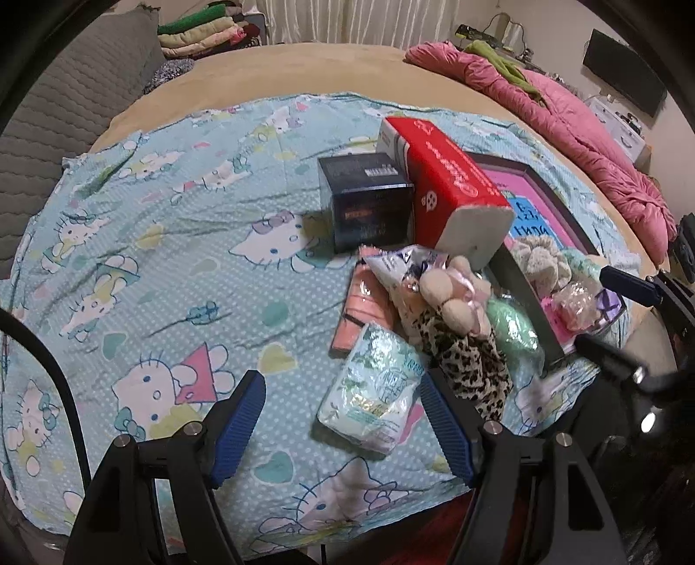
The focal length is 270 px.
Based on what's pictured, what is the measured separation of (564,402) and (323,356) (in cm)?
26.3

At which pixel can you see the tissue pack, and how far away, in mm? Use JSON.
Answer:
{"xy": [375, 393], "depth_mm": 157}

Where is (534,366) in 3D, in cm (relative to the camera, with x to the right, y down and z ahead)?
(17.6, 5.8, 19.8)

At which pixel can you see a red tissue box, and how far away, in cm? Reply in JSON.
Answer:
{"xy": [451, 191], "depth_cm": 17.8}

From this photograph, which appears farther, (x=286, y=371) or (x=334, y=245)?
(x=334, y=245)

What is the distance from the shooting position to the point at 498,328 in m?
0.184

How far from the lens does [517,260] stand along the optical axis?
23.0 centimetres

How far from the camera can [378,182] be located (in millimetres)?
209

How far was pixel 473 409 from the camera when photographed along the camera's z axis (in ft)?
0.270

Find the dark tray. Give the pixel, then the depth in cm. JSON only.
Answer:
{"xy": [527, 300], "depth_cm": 21.0}

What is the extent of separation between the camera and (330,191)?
0.204m

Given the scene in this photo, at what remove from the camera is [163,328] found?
0.186m

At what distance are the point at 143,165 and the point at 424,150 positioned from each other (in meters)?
0.430

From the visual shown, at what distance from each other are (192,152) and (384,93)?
1.512 ft

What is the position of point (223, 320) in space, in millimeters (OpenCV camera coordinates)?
(-98, 13, 198)

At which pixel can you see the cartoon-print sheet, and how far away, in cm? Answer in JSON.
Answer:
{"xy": [174, 243], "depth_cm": 23.4}

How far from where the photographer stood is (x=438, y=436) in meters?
0.089

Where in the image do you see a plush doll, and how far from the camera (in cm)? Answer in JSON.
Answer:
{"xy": [451, 300], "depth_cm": 15.9}

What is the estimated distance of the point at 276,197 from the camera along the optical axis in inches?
11.09

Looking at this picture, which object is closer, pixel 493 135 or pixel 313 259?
pixel 313 259

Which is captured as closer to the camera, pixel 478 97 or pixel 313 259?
pixel 313 259

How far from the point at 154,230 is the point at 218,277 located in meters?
0.121
